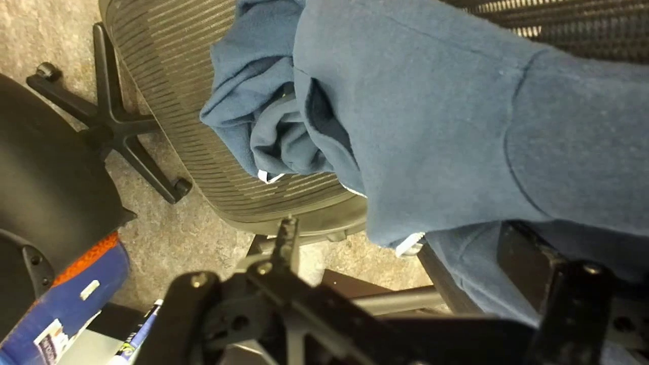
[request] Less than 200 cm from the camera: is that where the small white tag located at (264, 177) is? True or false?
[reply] True
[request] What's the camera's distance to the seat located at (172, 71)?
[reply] 66.2 cm
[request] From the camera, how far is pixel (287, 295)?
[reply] 9.8 cm
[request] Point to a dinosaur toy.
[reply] No dinosaur toy in view
